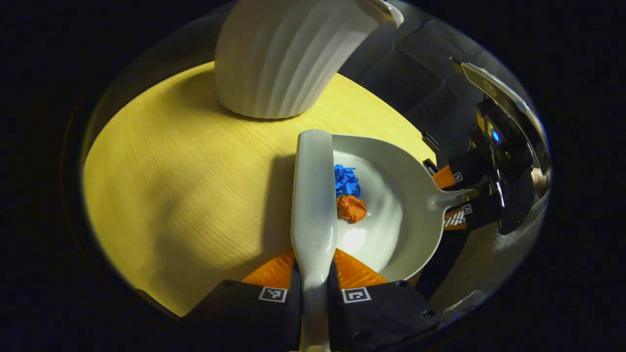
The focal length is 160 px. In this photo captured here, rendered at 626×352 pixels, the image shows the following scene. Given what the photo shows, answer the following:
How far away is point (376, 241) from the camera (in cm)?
16.3

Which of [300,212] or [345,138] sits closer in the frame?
[300,212]

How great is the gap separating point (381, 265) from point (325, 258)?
0.341 feet

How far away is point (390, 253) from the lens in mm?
157

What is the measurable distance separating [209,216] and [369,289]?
6.34 inches

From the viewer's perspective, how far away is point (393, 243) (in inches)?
6.47

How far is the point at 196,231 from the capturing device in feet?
0.406

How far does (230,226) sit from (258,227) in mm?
30

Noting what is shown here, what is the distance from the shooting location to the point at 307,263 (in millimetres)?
92

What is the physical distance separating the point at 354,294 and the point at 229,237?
130 millimetres

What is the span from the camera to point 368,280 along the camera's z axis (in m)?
0.078

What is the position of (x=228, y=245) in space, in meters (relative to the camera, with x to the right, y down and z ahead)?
(-0.086, 0.077, 0.129)

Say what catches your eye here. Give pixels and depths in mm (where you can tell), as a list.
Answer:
- blue wad (346, 180)
- dustpan (396, 205): 187 mm
- small grey broom (314, 195): 115 mm
- bin (283, 58)

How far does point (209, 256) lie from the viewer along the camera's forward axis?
0.117 metres

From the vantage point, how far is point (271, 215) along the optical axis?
0.156 metres

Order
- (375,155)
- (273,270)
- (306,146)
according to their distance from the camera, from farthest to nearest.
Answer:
(375,155) > (306,146) > (273,270)

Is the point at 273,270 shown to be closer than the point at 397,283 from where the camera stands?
No

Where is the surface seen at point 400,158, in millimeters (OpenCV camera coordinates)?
(114, -30, 178)
